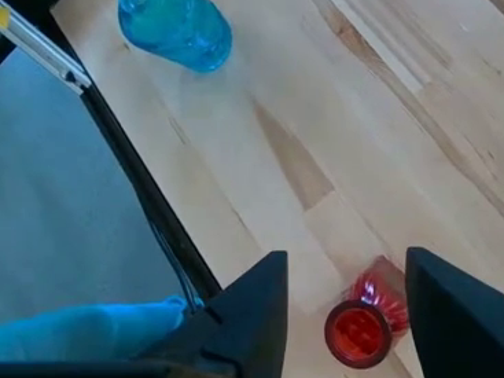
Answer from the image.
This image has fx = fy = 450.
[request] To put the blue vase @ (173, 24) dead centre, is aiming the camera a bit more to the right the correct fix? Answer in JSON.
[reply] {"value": "no"}
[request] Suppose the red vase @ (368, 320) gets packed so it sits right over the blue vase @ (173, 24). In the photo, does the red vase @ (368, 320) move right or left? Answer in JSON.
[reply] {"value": "left"}
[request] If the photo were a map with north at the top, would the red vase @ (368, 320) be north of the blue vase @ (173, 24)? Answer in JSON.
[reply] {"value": "no"}
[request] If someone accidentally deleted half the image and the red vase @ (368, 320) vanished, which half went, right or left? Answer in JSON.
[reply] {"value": "right"}
